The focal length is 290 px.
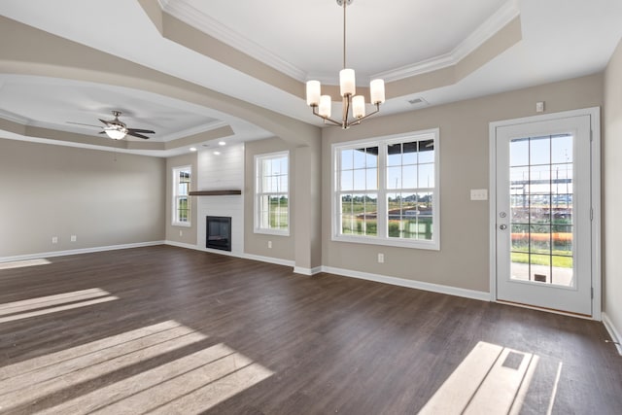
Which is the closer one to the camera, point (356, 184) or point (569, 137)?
point (569, 137)

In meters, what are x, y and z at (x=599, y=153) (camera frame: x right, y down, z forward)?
(3.02, -0.57, 3.01)

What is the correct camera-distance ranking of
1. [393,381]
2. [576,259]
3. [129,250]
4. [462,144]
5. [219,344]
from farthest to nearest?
[129,250], [462,144], [576,259], [219,344], [393,381]

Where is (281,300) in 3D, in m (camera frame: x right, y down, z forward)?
(-0.38, 1.20, 3.70)

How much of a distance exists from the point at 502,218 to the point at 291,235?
3.61 m

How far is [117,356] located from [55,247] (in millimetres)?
6236

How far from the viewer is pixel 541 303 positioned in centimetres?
332

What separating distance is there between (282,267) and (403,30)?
4296 millimetres

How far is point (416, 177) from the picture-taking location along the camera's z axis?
14.1 feet

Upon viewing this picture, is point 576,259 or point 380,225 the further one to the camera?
point 380,225

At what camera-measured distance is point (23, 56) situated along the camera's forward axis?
2266mm

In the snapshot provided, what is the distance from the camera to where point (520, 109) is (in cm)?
344

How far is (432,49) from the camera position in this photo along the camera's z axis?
316 cm

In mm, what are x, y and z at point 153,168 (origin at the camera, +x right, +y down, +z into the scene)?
(-4693, -1155, 8516)

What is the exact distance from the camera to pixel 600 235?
119 inches

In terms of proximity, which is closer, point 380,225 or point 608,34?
point 608,34

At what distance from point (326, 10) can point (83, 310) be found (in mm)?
4153

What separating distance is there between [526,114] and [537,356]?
8.68 feet

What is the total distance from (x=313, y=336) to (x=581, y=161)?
3.39 m

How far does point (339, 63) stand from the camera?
349cm

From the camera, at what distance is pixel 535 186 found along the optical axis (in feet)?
11.0

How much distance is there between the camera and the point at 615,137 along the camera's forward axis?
8.49ft

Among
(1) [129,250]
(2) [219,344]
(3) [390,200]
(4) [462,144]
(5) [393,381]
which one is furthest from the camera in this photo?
(1) [129,250]
